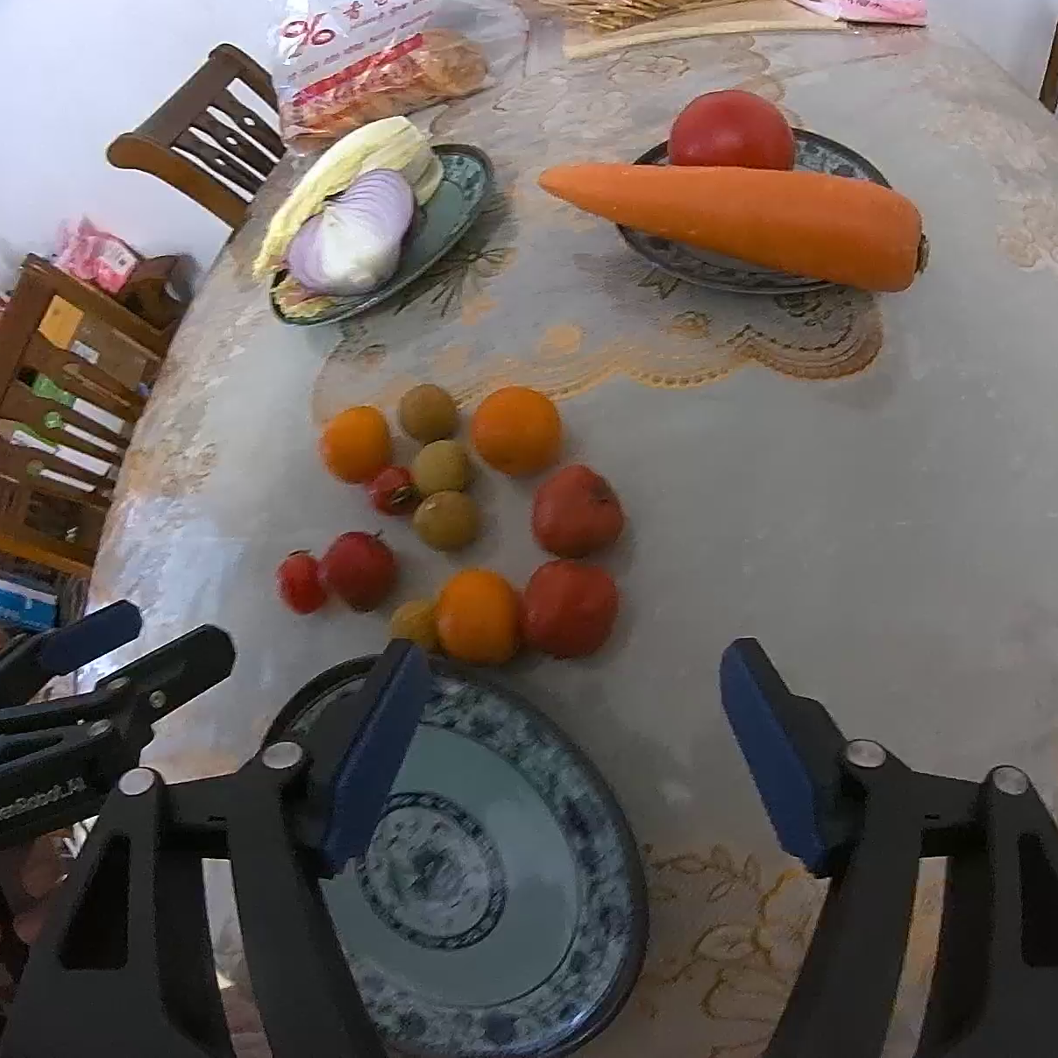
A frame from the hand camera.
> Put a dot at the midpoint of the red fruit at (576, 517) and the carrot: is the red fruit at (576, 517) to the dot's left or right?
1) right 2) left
2) left
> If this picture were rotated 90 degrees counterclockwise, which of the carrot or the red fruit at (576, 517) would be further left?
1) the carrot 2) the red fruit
1) the carrot
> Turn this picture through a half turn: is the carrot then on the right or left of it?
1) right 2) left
2) left
